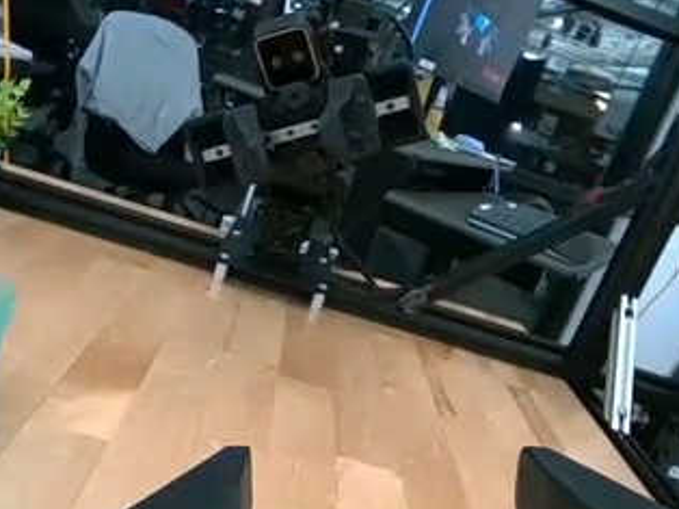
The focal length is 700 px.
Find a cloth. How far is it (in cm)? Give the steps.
Position in the image: (139, 68)
Edges: (115, 119), (178, 26)
Span in the image = sqrt((178 - 115)^2 + (119 - 26)^2) = 112 px
Real span ≈ 51.5 cm
Depth = focal length * real span / span in the image = 700 * 51.5 / 112 = 321.9 cm
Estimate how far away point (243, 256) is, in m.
0.749
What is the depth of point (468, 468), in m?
0.529
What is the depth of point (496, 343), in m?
0.807
